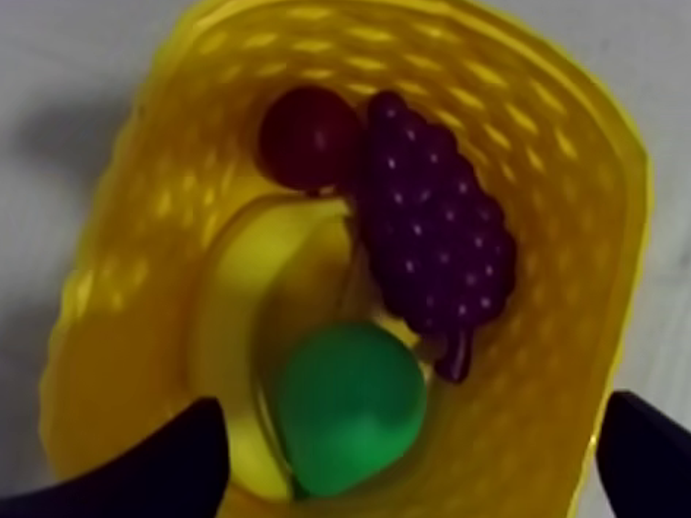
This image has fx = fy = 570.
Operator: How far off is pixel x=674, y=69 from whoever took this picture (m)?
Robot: 0.313 meters
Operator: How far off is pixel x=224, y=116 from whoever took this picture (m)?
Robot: 0.247 meters
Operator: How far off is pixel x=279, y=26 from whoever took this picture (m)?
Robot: 0.224 meters
